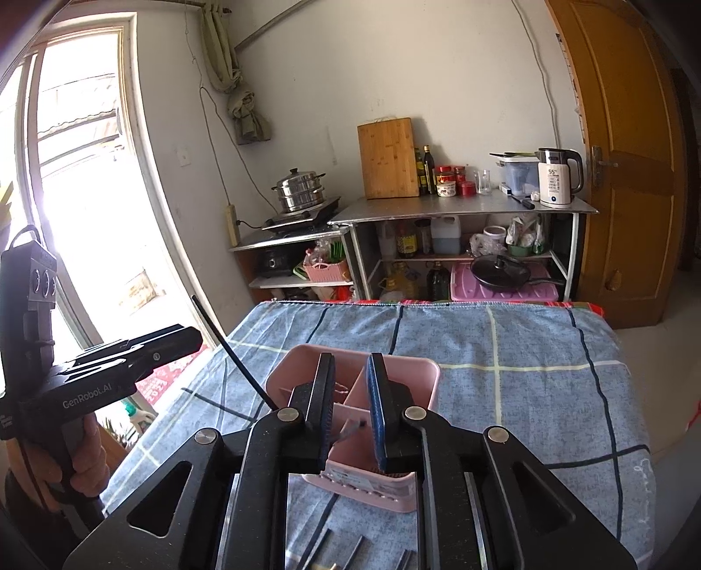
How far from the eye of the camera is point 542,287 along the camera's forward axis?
1010mm

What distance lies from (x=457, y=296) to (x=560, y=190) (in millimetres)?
669

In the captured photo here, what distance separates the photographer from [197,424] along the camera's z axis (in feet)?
1.152

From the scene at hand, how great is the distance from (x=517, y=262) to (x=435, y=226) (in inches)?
18.32

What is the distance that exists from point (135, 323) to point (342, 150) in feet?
10.384

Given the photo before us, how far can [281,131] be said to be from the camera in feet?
4.679

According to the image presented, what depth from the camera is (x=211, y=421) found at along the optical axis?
0.355 m

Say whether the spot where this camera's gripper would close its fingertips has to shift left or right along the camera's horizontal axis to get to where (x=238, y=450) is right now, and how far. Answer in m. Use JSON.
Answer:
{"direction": "left", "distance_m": 0.033}

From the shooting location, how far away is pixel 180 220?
111.1 centimetres

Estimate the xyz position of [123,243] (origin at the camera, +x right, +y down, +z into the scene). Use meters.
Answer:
(-2.969, -0.672, 2.587)

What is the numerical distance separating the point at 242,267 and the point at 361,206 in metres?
0.758

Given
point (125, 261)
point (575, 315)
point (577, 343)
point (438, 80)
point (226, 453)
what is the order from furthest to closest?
1. point (125, 261)
2. point (438, 80)
3. point (575, 315)
4. point (577, 343)
5. point (226, 453)

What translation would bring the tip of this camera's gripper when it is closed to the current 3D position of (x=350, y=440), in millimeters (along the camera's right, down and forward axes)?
(0, 92, 84)

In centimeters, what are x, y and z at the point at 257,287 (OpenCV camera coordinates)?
(-53.4, -4.2, 151.5)

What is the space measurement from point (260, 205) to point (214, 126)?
60.2 centimetres

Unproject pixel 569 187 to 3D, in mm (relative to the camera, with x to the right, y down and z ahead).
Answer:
(853, -416, 719)

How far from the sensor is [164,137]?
3.045 ft

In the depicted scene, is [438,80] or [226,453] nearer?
[226,453]

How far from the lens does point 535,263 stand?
45.39 inches

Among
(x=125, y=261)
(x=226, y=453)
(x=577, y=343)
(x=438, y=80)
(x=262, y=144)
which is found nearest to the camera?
(x=226, y=453)

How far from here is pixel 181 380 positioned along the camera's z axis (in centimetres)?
142.4

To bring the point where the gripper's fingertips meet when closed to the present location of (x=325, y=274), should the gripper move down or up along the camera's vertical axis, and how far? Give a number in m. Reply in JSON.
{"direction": "up", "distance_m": 0.133}

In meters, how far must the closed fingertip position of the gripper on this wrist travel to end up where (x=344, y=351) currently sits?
0.116

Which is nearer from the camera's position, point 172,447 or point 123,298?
point 172,447

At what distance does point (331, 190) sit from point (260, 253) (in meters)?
0.563

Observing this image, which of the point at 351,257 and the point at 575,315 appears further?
the point at 351,257

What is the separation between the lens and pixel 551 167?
2.350 feet
